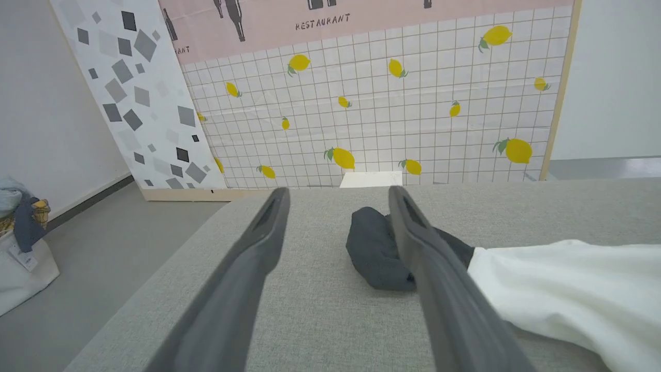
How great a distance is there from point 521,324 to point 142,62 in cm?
134.3

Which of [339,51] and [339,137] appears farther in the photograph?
[339,137]

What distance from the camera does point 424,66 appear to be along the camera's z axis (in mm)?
786

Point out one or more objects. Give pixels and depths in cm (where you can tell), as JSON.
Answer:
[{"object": "cloth bag", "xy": [19, 259]}, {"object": "lemon-patterned panel", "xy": [387, 103], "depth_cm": 86.7}, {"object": "bunched sleeve", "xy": [371, 248], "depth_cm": 26.6}]

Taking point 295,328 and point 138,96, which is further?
point 138,96

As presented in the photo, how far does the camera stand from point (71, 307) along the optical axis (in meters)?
0.829

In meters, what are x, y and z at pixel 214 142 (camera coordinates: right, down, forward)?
(-0.509, -0.194, 1.103)

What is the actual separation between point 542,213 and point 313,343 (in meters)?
0.317

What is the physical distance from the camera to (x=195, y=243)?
16.30 inches

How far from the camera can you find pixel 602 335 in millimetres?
170

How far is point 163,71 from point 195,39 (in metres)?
0.208

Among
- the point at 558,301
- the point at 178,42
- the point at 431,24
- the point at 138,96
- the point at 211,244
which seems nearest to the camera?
the point at 558,301

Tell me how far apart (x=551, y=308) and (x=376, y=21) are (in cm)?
81.7

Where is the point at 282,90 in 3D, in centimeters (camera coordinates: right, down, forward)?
(-18.0, -35.3, 92.2)

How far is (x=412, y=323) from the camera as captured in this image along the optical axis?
22.5cm

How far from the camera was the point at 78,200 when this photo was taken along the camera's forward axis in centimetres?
144.1

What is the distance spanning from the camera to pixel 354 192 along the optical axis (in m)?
0.453

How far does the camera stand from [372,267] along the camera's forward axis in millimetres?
256
